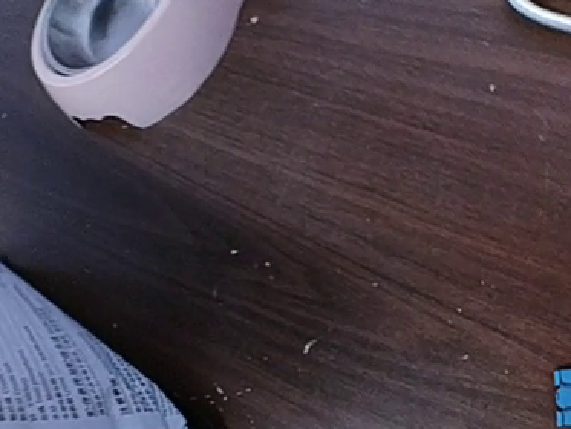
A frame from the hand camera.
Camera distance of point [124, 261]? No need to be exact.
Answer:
Around 12in
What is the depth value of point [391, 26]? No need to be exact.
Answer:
Around 11in
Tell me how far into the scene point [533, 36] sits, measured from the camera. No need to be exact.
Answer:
Around 10in
